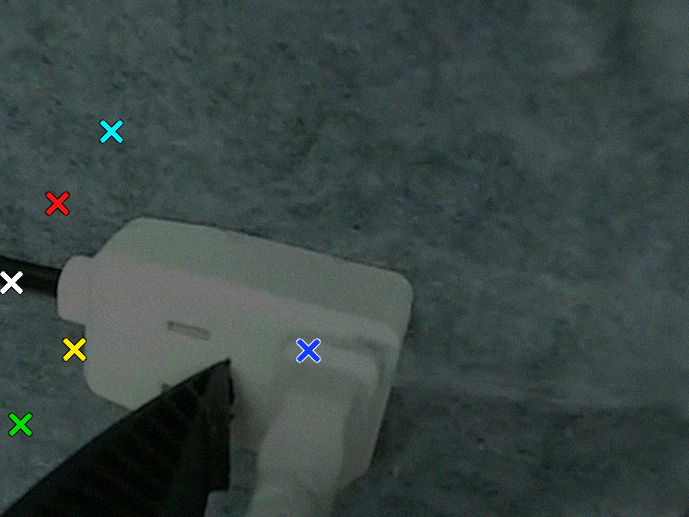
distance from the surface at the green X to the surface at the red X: 0.05 m
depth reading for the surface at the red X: 0.12 m
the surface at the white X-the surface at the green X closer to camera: the surface at the white X
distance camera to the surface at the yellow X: 0.13 m
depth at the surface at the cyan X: 0.11 m
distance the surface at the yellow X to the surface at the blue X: 0.04 m
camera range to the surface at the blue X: 0.12 m
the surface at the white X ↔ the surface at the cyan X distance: 0.03 m
